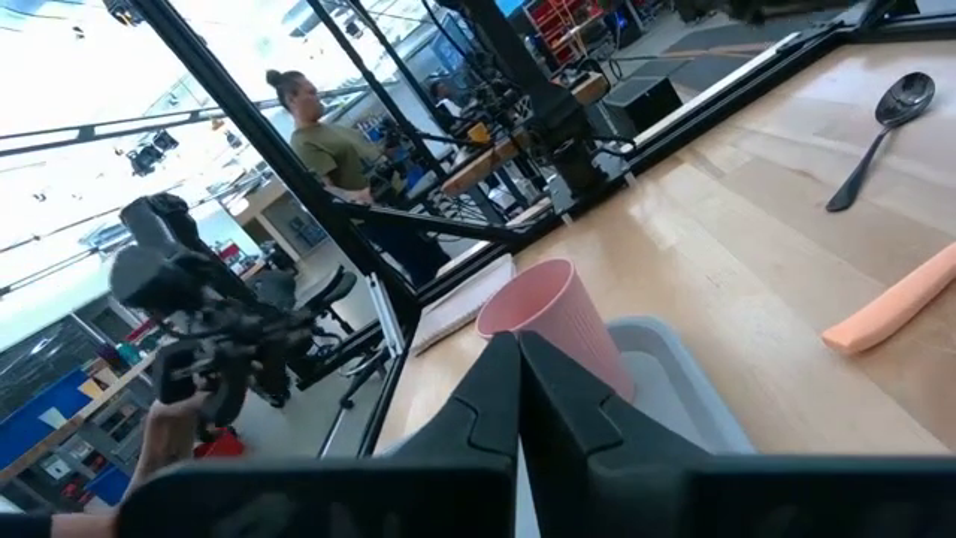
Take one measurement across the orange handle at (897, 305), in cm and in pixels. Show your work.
True size: about 1.9 cm
Edge pixels: (887, 290), (908, 320)
Apparent size = sqrt((908 - 887)^2 + (320 - 290)^2) = 37 px
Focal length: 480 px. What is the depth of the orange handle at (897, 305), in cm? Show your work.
Depth = focal length * true size / apparent size = 480 * 1.9 / 37 = 24.6 cm
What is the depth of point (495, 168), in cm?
213.8
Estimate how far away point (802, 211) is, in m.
0.401
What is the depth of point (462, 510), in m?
0.034
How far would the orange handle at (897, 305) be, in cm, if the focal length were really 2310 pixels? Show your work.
Depth = focal length * true size / apparent size = 2310 * 1.9 / 37 = 118.6 cm
